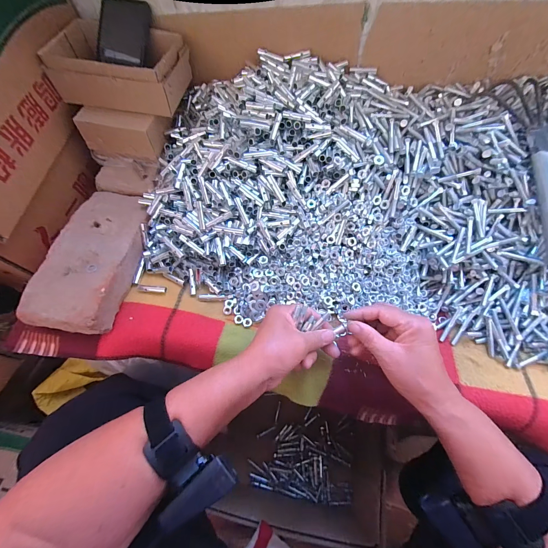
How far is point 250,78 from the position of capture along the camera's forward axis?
1.398 feet

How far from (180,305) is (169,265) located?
0.234 feet

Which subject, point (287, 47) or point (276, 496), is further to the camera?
point (276, 496)

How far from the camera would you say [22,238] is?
15.78 inches

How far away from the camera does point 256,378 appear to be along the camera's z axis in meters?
0.276

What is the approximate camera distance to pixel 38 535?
19.6 centimetres

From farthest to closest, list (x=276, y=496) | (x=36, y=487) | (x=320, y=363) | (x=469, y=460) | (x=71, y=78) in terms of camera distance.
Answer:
(x=276, y=496) > (x=71, y=78) > (x=320, y=363) > (x=469, y=460) > (x=36, y=487)

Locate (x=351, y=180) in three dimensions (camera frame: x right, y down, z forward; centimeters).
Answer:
(11.7, -14.2, 39.8)

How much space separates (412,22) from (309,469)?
91.7 centimetres

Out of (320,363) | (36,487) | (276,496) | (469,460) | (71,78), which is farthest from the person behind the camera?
(276,496)

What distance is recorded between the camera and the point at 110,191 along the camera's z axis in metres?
0.452

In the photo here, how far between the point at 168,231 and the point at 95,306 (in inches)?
5.79

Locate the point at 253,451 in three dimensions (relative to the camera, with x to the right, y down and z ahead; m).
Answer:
(-0.055, 0.466, 0.694)

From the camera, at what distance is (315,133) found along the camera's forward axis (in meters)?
0.416

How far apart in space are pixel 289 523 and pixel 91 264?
0.621 m

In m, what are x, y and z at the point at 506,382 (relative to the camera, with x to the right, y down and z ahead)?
(0.308, 0.144, 0.350)

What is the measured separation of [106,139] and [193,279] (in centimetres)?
28.1

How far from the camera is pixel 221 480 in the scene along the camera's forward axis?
24.5 centimetres

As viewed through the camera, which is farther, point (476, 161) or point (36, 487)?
point (476, 161)

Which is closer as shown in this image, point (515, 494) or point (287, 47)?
point (515, 494)

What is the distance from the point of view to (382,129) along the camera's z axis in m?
0.402

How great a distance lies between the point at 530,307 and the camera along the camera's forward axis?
1.202 feet

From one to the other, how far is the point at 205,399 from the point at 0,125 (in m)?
0.435
